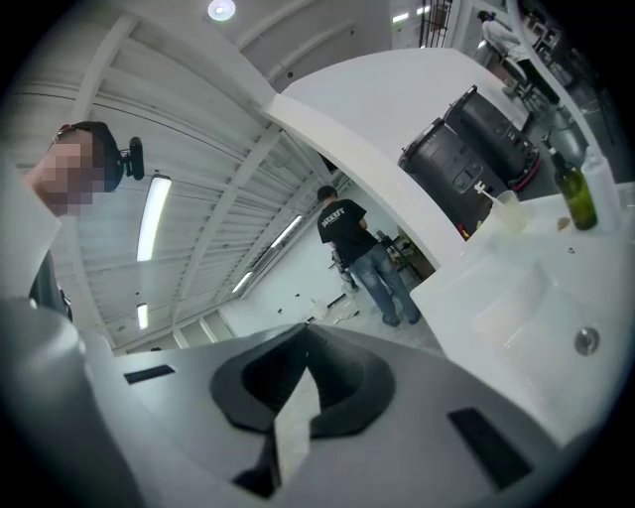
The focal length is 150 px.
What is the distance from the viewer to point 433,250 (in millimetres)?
812

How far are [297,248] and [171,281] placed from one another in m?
3.50

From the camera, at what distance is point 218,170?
1.68 metres

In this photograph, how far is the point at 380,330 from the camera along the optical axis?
1708 millimetres

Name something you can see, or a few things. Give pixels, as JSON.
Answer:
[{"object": "cup", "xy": [508, 215]}, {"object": "white toothbrush", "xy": [483, 191]}]

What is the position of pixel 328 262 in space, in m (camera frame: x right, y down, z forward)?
(0.582, 0.291, 4.511)

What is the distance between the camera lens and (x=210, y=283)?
388.1 cm

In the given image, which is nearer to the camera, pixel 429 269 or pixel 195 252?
pixel 429 269

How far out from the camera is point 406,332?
4.316ft

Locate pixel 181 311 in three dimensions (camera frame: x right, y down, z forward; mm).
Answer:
(-3746, 1699, 3416)

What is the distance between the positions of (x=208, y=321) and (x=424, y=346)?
5.74 meters

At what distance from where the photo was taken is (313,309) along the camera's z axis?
14.523ft

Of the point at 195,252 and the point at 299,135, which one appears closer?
the point at 299,135

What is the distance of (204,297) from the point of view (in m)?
3.98

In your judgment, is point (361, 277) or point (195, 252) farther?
point (195, 252)

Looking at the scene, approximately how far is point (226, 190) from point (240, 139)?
2.562 ft

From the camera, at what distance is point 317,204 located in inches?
180.79

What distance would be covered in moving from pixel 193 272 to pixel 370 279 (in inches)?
122.71
